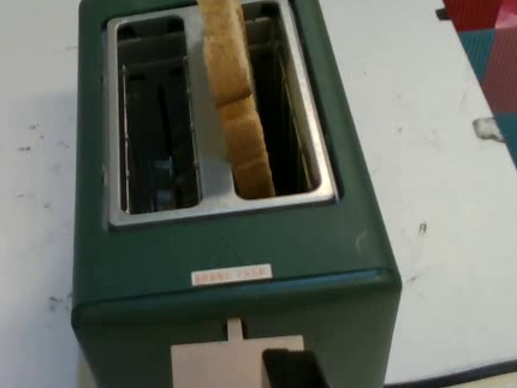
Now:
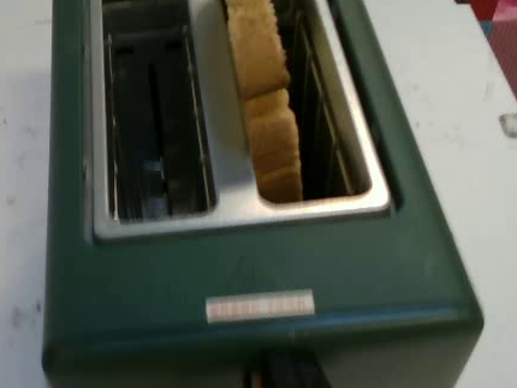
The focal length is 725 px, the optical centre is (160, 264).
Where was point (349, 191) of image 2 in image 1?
[309, 187]
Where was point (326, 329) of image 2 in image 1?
[282, 291]
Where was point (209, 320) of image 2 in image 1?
[194, 285]
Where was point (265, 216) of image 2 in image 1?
[238, 206]
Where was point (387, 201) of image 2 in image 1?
[333, 191]
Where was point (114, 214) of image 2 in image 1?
[126, 207]
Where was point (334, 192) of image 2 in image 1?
[302, 189]
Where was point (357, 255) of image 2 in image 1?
[307, 234]
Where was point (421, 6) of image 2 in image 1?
[407, 24]
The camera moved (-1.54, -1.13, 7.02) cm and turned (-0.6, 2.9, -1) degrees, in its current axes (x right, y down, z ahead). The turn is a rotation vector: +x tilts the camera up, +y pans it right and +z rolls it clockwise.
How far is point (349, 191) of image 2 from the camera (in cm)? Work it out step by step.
Same point in image 1: (309, 187)
Lens distortion: small
Without the rotation = (309, 187) rotated by (0.6, -2.9, 1) degrees = (273, 182)
Disparity in x = 273 - 349 = -76 px
Pixels from centre = 273 - 160 = 113 px
Depth = (focal length * move right - pixels from centre * move ahead) / disparity = (725 * (-1.54) - 113 * 7.02) / (-76) = (-1116.5 - 793.26) / (-76) = -1909.76 / (-76) = 25.1 cm
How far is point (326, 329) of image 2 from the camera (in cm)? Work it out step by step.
Same point in image 1: (282, 291)
Lens distortion: small
Without the rotation = (282, 291) rotated by (0.6, -2.9, 1) degrees = (244, 285)
Disparity in x = 244 - 326 = -82 px
Pixels from centre = 244 - 160 = 84 px
Depth = (focal length * move right - pixels from centre * move ahead) / disparity = (725 * (-1.54) - 84 * 7.02) / (-82) = (-1116.5 - 589.68) / (-82) = -1706.18 / (-82) = 20.8 cm
